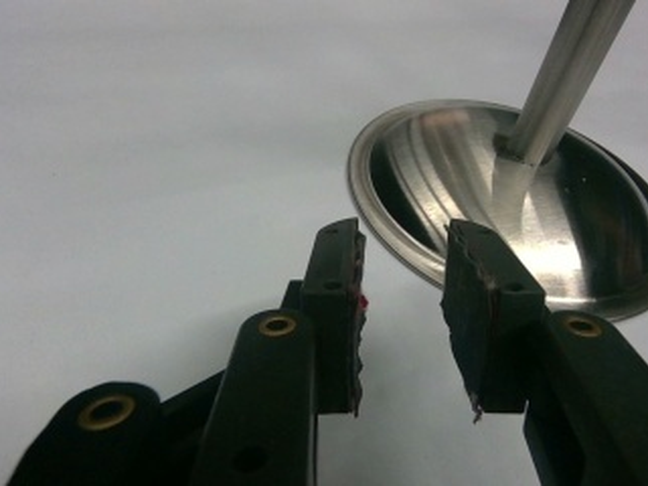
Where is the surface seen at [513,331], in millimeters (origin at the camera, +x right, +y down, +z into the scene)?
(32, 15, 72)

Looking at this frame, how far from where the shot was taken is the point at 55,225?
159 mm

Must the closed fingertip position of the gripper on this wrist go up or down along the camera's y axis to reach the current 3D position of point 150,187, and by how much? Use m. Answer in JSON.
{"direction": "up", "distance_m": 0.024}

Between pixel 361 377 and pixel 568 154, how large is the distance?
0.484ft

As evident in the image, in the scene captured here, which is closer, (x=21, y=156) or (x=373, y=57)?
(x=21, y=156)

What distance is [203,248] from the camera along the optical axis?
0.157m

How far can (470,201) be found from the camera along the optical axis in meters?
0.178

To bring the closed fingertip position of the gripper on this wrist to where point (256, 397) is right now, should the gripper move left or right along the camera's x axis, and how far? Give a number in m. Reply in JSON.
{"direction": "left", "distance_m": 0.028}

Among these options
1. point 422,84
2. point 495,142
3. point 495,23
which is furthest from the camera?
point 495,23

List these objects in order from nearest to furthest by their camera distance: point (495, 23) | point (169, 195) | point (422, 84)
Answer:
point (169, 195), point (422, 84), point (495, 23)

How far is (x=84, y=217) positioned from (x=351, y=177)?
0.101 metres

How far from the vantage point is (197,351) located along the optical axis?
5.10 inches

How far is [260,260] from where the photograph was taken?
15.5 centimetres

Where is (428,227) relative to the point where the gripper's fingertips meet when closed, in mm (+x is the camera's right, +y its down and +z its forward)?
(21, -8, 57)

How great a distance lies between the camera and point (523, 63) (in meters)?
0.294

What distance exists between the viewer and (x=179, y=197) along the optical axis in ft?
0.568

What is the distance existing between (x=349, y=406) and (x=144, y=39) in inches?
10.18

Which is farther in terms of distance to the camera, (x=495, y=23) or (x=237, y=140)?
(x=495, y=23)

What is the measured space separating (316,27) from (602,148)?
0.197 meters

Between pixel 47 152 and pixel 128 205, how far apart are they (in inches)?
1.89

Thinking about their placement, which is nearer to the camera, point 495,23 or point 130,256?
point 130,256

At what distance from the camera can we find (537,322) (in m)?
0.071

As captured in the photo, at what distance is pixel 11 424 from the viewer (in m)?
0.113

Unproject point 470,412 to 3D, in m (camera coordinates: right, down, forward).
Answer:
(0.042, 0.048, 0.121)

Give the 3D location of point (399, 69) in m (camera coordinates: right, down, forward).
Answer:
(0.047, -0.106, 0.267)

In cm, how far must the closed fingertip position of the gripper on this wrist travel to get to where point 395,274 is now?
4.5

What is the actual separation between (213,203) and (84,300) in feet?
0.182
